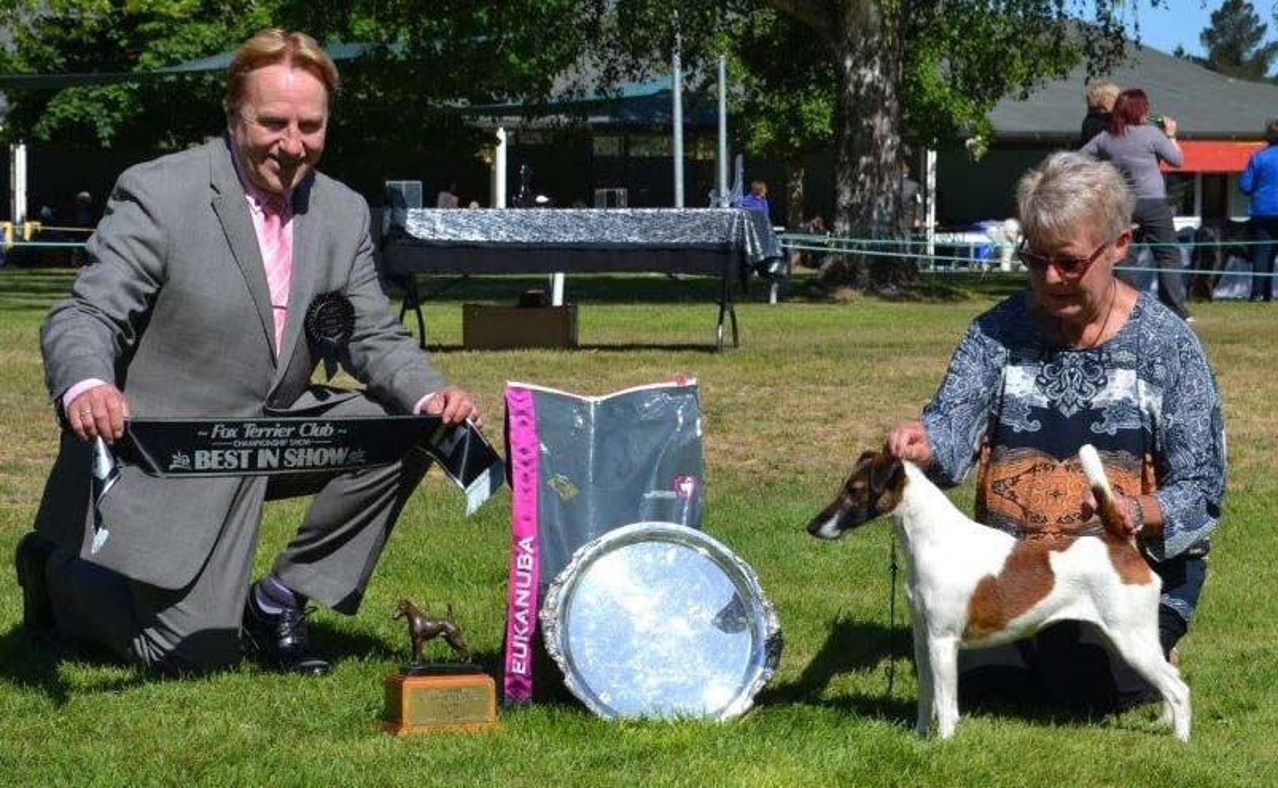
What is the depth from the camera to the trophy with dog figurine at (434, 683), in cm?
392.2
